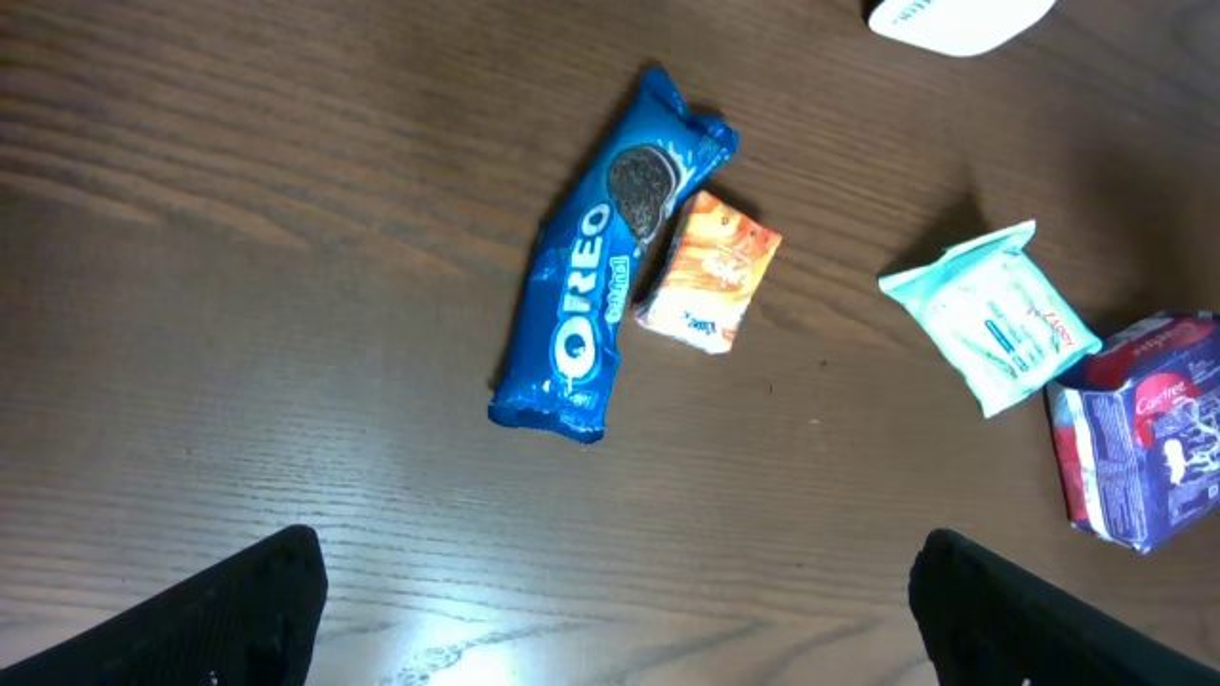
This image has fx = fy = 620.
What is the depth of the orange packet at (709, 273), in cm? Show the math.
True span ≈ 7.1 cm
Endpoints: (679, 337), (739, 212)
Apparent span = √((739 - 679)² + (337 - 212)²) = 139 px
Distance from the camera = focal length · true span / apparent span = 620 · 7.1 / 139 = 31.7 cm
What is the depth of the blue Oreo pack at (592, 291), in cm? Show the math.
True span ≈ 18.6 cm
Endpoints: (530, 426), (682, 99)
Apparent span = √((682 - 530)² + (426 - 99)²) = 361 px
Distance from the camera = focal length · true span / apparent span = 620 · 18.6 / 361 = 31.9 cm
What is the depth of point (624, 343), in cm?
34.1
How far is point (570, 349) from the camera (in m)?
0.30
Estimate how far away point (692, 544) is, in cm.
36.3
